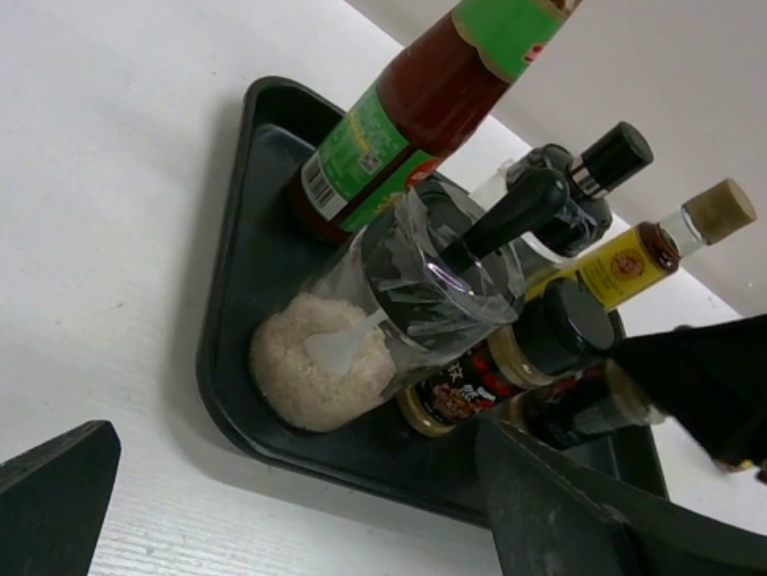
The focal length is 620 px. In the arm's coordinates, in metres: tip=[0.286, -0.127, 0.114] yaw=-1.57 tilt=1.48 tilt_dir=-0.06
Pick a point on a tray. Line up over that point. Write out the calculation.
Tray: pixel (267, 256)
Where the gripper would land: (130, 542)
Gap right in the picture: about 0.044 m
Gap up in the picture: about 0.158 m
Picture right, in the arm's axes = (cos(yaw), sin(yaw)) = (cos(-1.57), sin(-1.57)) = (0.001, -1.000)
Picture up, in the arm's axes = (-sin(yaw), cos(yaw)) = (1.000, 0.001)
Move = gap right * picture right + gap up * picture up = 0.044 * (0.001, -1.000) + 0.158 * (1.000, 0.001) = (0.158, -0.044) m
New position = tip + move = (0.286, -0.127) + (0.158, -0.044) = (0.444, -0.171) m
Length of the move = sqrt(0.158^2 + (-0.044)^2) = 0.164 m
Lined up to begin with (within 0.02 m)? 0.164 >= 0.02, so no
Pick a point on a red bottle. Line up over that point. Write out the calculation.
Red bottle: pixel (439, 89)
Where the gripper would land: (130, 542)
Gap right in the picture: about 0.063 m
Gap up in the picture: about 0.184 m
Picture right, in the arm's axes = (cos(yaw), sin(yaw)) = (cos(-1.57), sin(-1.57)) = (0.001, -1.000)
Picture up, in the arm's axes = (-sin(yaw), cos(yaw)) = (1.000, 0.001)
Move = gap right * picture right + gap up * picture up = 0.063 * (0.001, -1.000) + 0.184 * (1.000, 0.001) = (0.184, -0.063) m
New position = tip + move = (0.286, -0.127) + (0.184, -0.063) = (0.470, -0.190) m
Length of the move = sqrt(0.184^2 + (-0.063)^2) = 0.194 m
Lined up to begin with (within 0.02 m)? 0.194 >= 0.02, so no
